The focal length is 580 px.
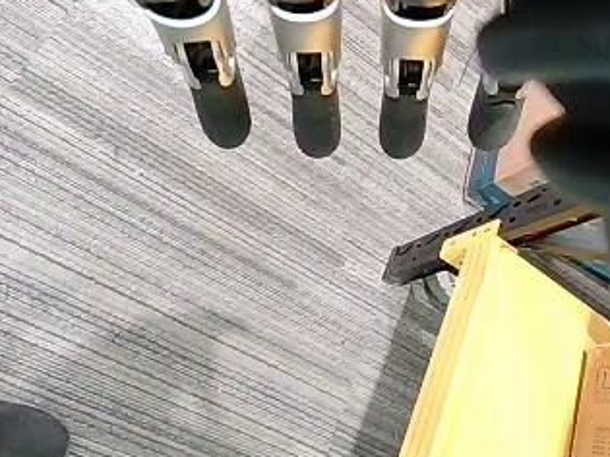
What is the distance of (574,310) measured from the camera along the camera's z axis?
0.581 m

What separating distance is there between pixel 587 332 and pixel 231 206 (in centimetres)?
41.8

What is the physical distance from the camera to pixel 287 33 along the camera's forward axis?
158mm

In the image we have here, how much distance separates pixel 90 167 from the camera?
63.9cm

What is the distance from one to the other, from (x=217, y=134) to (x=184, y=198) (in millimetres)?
502

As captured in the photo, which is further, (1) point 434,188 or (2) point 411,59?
(1) point 434,188

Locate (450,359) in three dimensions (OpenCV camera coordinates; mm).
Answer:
(141, 126, 546)

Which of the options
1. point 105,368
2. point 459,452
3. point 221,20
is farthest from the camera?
point 105,368

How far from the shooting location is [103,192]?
0.639m

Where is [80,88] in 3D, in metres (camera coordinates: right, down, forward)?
(-0.232, -0.147, 0.655)

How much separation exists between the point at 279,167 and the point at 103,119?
0.658 ft

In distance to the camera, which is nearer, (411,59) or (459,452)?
(411,59)

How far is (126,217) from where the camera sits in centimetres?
64.2

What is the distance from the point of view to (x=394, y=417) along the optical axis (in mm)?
720

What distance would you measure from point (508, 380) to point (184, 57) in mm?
481

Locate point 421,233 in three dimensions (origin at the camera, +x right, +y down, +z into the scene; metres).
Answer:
(0.164, 0.007, 0.801)

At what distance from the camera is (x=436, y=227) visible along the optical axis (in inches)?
32.13

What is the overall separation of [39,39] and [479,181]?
556mm

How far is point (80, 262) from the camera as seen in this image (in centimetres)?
61.4

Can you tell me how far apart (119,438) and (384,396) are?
1.008 feet

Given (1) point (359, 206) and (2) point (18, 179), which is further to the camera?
(1) point (359, 206)

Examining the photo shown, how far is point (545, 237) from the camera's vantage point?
0.539 meters

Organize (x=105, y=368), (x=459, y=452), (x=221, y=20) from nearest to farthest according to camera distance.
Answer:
1. (x=221, y=20)
2. (x=459, y=452)
3. (x=105, y=368)
